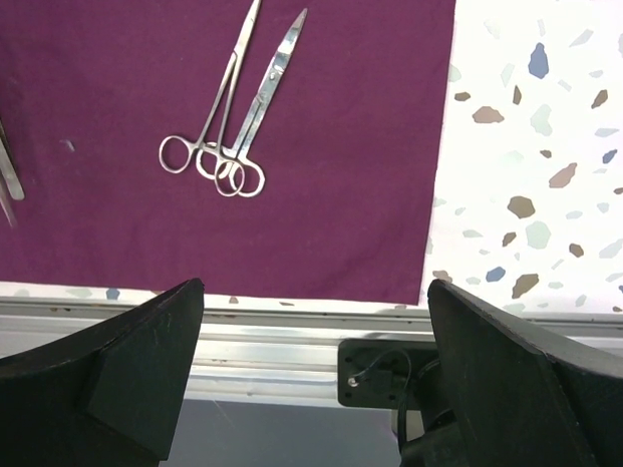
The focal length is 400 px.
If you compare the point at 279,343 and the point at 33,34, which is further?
the point at 279,343

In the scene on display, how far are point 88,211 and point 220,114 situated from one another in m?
0.142

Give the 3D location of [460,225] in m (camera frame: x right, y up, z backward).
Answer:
(0.115, 0.006, -0.300)

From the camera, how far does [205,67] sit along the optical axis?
0.276m

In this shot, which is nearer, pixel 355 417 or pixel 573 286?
pixel 573 286

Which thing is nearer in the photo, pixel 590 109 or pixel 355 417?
pixel 590 109

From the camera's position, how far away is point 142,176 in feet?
1.018

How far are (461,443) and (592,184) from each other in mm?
202

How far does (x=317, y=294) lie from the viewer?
33.2 cm

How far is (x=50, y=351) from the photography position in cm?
8.0

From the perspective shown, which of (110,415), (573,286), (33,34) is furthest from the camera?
(573,286)

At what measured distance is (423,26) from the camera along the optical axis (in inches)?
9.97

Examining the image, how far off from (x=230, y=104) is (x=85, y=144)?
120mm

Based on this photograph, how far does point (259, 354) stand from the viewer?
363mm

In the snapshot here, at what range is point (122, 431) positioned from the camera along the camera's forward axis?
0.288 feet

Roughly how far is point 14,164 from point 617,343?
0.516m

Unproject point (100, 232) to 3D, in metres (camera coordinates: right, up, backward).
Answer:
(-0.177, 0.000, -0.333)

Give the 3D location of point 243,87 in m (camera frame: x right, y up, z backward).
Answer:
(-0.048, 0.102, -0.279)

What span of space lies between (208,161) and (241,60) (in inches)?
3.01

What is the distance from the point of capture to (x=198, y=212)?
31.7 cm

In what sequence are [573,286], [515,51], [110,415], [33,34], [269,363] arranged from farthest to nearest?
[269,363] → [573,286] → [33,34] → [515,51] → [110,415]

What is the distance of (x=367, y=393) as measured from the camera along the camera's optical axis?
356mm

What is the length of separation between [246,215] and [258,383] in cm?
16.8
